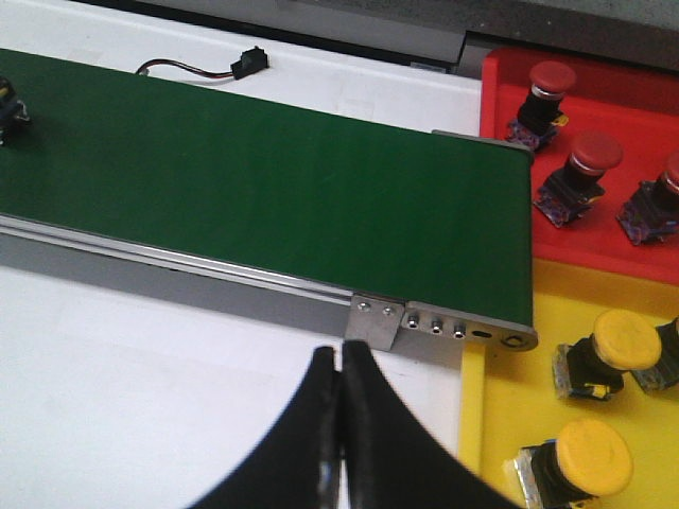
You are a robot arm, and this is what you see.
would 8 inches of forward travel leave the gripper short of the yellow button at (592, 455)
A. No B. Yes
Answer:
A. No
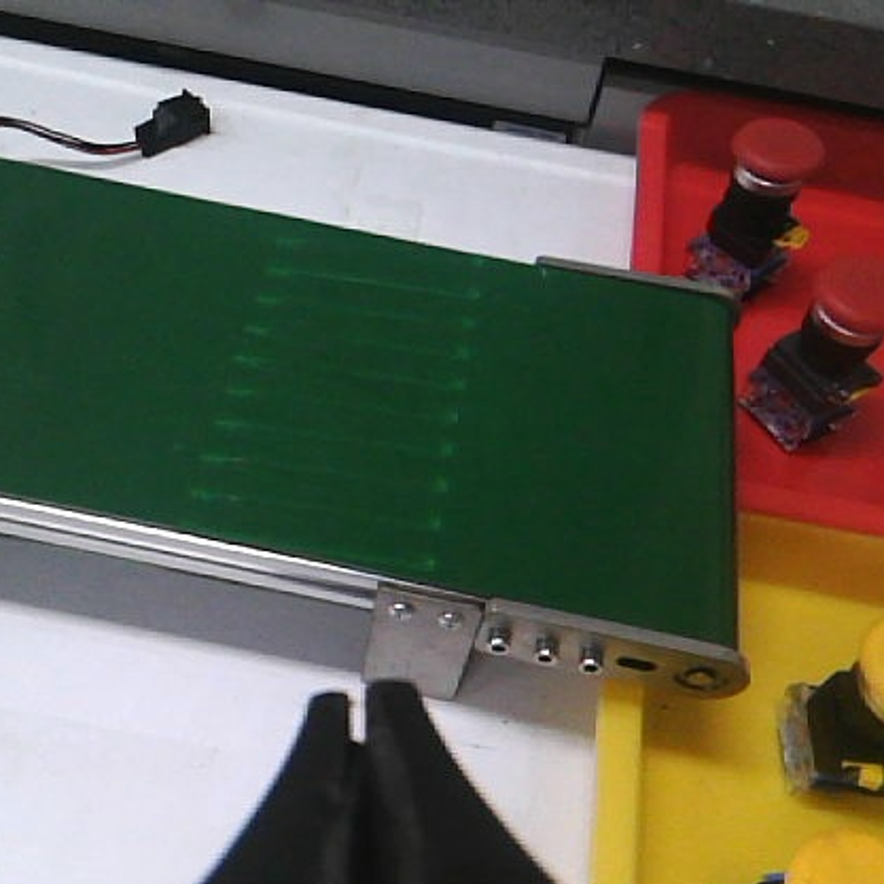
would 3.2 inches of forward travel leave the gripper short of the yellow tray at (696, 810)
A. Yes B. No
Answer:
A. Yes
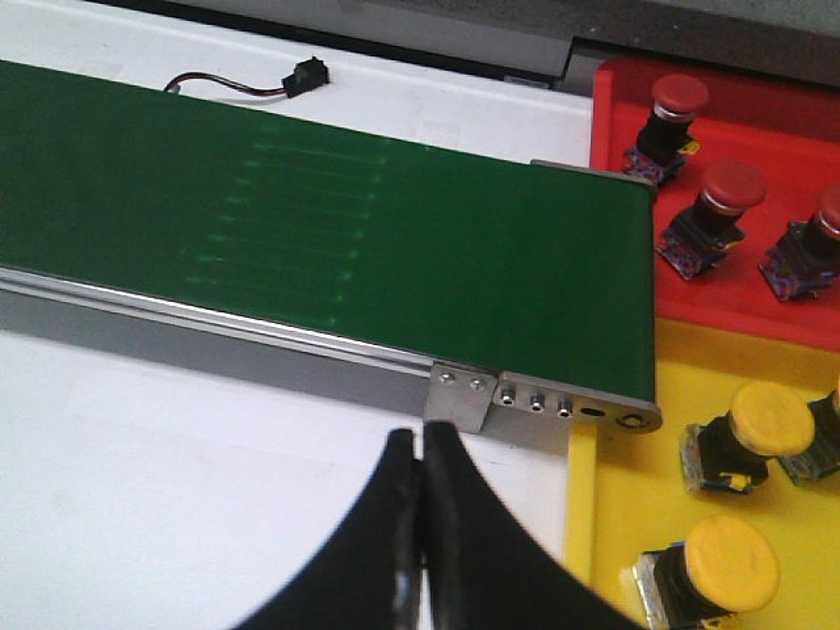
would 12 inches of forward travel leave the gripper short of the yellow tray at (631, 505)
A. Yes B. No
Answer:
B. No
